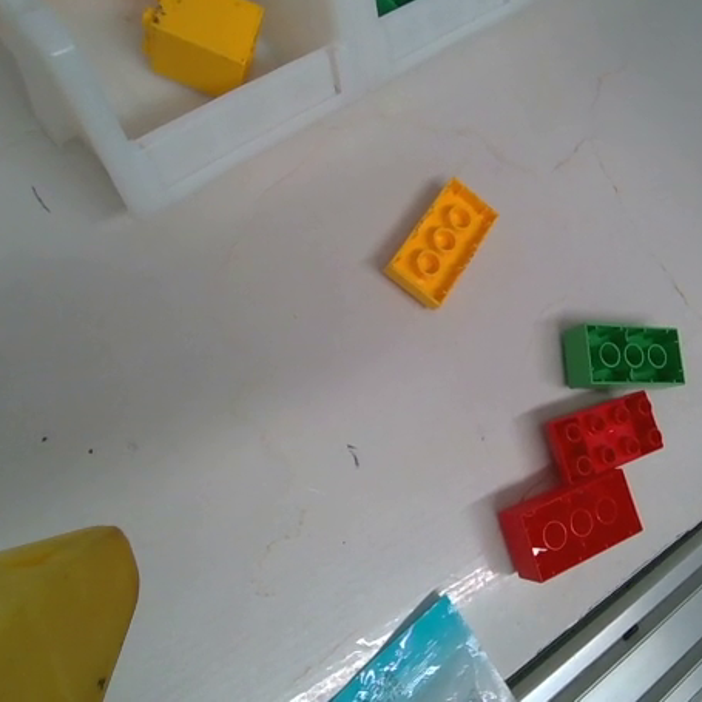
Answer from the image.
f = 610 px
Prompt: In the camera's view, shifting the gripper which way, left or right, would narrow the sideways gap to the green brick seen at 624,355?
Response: Right.

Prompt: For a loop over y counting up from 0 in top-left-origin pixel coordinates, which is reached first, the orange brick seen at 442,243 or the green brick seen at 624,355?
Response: The orange brick.

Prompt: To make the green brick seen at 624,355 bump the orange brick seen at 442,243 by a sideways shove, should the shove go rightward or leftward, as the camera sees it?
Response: Leftward.

